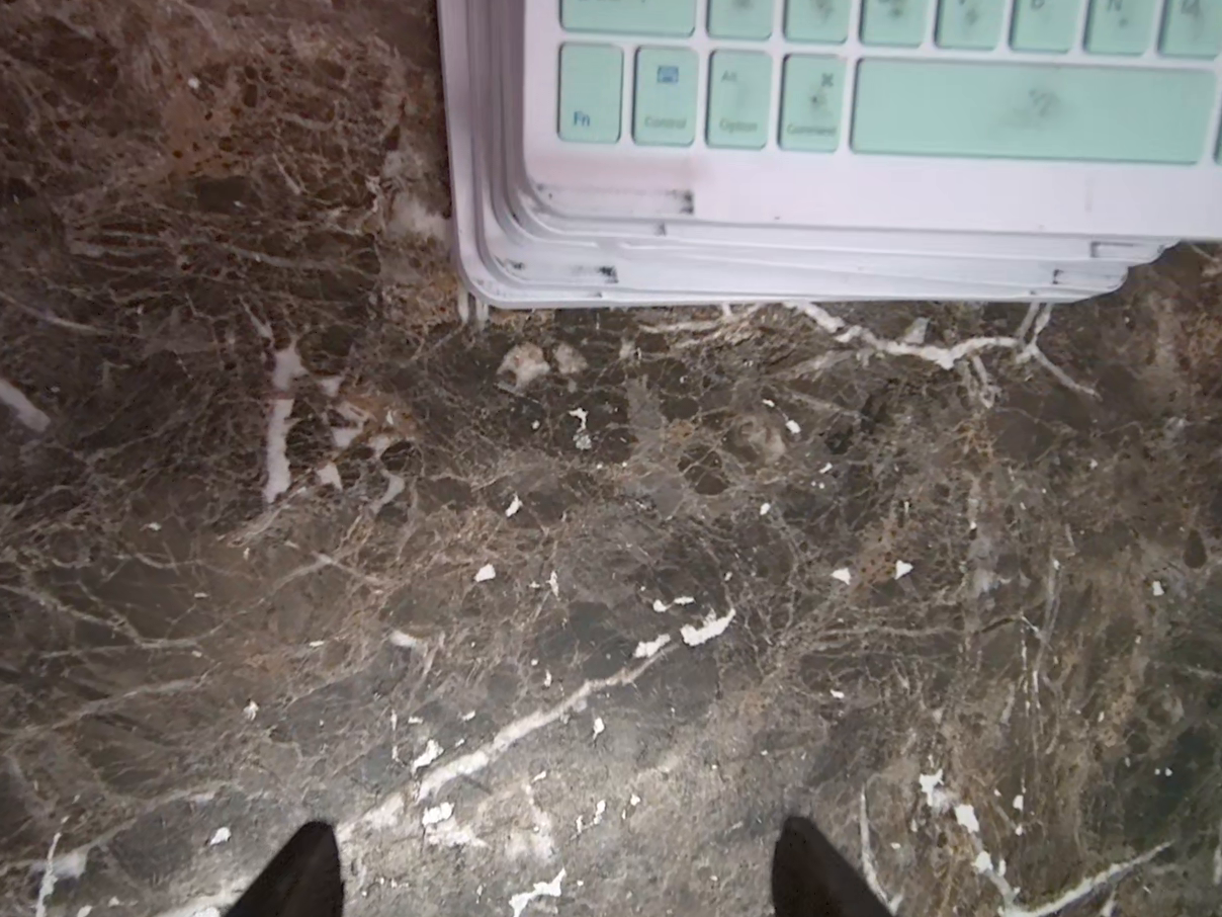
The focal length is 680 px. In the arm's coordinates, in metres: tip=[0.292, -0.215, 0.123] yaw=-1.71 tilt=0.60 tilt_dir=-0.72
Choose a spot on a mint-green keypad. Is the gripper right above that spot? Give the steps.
Mint-green keypad: pixel (812, 76)
Spot straight below the gripper: (416, 662)
Error right in the picture ≈ 0.086 m
Error up in the picture ≈ 0.142 m
Picture right, in the arm's axes = (cos(yaw), sin(yaw)) = (cos(-1.71), sin(-1.71)) = (-0.139, -0.990)
Picture up, in the arm's axes = (-sin(yaw), cos(yaw)) = (0.990, -0.139)
Move = error right × picture right + error up × picture up = 0.086 × (-0.139, -0.990) + 0.142 × (0.990, -0.139) = (0.129, -0.105) m
Goal = tip + move = (0.292, -0.215) + (0.129, -0.105) = (0.421, -0.320) m
Length of the move = √(0.129² + (-0.105)²) = 0.166 m
Lined up (within 0.02 m)? 0.166 ≥ 0.02, so no
